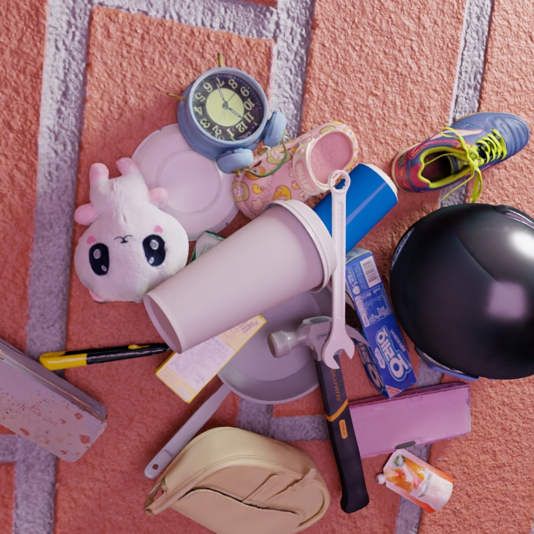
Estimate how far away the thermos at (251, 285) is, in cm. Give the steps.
Edges: (164, 341), (325, 226)
Real span across the view ≈ 24.5 cm
Span in the image = √((325 − 164)² + (341 − 226)²) = 198 px
Focal length ≈ 680 px
Depth = focal length × real span ÷ span in the image = 680 × 24.5 ÷ 198 = 84.1 cm
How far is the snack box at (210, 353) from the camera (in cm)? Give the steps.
Edges: (258, 315), (180, 398)
Real span across the view ≈ 15.1 cm
Span in the image = √((258 − 180)² + (398 − 315)²) = 114 px
Depth = focal length × real span ÷ span in the image = 680 × 15.1 ÷ 114 = 90.1 cm
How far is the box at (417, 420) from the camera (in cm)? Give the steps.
Edges: (354, 431), (469, 404)
Real span across the view ≈ 18.6 cm
Span in the image = √((469 − 354)² + (431 − 404)²) = 118 px
Depth = focal length × real span ÷ span in the image = 680 × 18.6 ÷ 118 = 107.2 cm
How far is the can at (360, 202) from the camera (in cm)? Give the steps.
Edges: (328, 232), (386, 175)
Real span across the view ≈ 11.5 cm
Span in the image = √((386 − 328)² + (232 − 175)²) = 81 px
Depth = focal length × real span ÷ span in the image = 680 × 11.5 ÷ 81 = 96.5 cm
